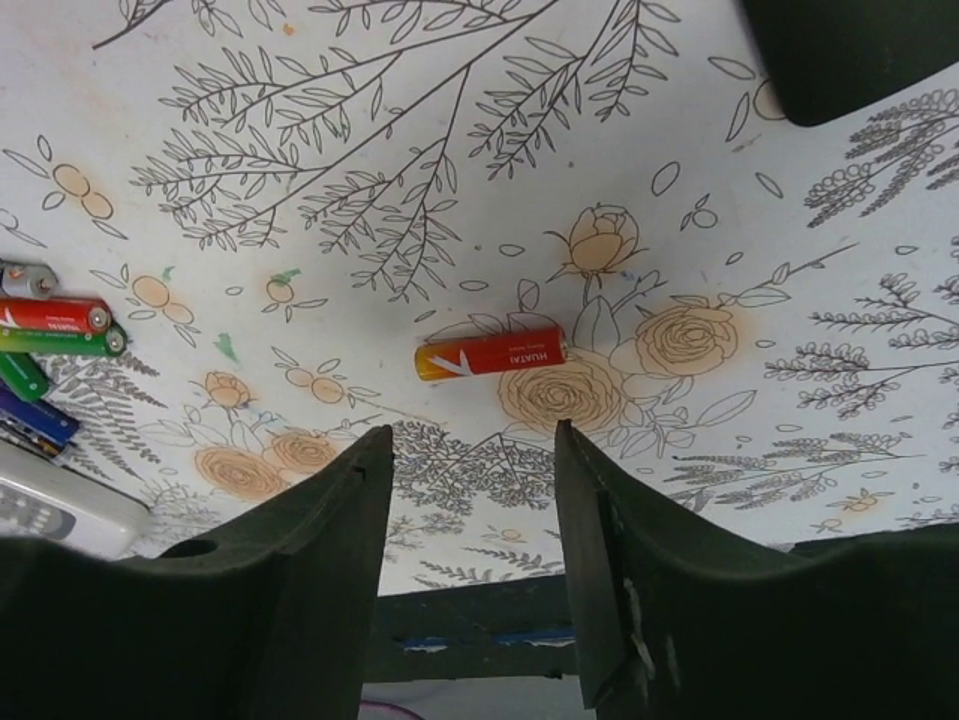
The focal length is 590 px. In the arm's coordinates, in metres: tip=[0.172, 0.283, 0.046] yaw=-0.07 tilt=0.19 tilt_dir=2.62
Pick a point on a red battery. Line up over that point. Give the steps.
Red battery: at (57, 315)
Where the gripper would land: (490, 374)
Gap right in the image ~ -0.134 m
Gap up in the image ~ 0.004 m
Image right, in the arm's axes = (cos(yaw), sin(yaw)) = (cos(-0.07), sin(-0.07)) = (0.998, -0.070)
Image up, in the arm's axes = (-sin(yaw), cos(yaw)) = (0.070, 0.998)
Move = gap right * image right + gap up * image up = -0.134 * (0.998, -0.070) + 0.004 * (0.070, 0.998) = (-0.133, 0.013) m
Target = tip + move = (0.172, 0.283) + (-0.133, 0.013) = (0.039, 0.296) m
Length of the move = sqrt((-0.133)**2 + 0.013**2) = 0.134 m
Lined up before moving (within 0.02 m)? 0.134 >= 0.02, so no
